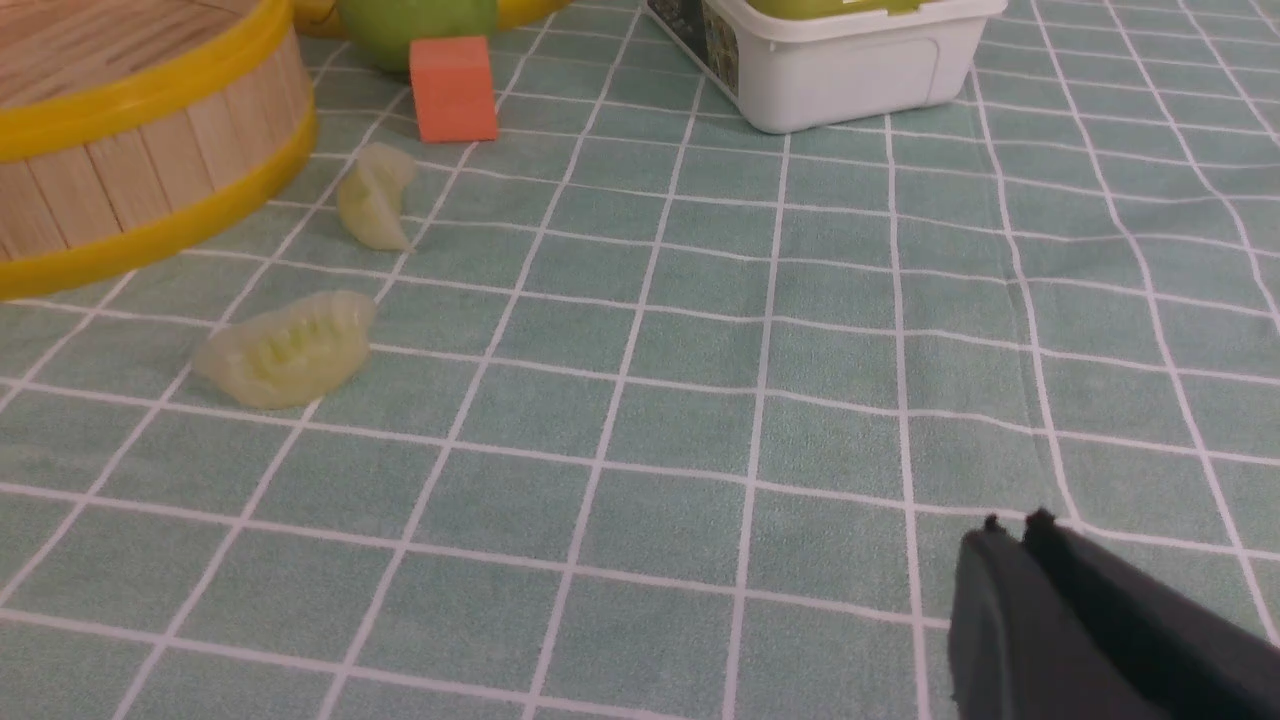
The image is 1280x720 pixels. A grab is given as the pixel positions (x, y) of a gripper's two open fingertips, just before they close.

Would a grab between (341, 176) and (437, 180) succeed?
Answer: Yes

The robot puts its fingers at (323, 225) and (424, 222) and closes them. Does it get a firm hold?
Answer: Yes

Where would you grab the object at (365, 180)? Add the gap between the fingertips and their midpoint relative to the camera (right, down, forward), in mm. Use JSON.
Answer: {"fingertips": [[324, 189], [441, 210]], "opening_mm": 53, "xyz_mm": [-117, -75, 383]}

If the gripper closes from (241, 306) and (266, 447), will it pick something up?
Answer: Yes

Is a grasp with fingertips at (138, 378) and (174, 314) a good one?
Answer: No

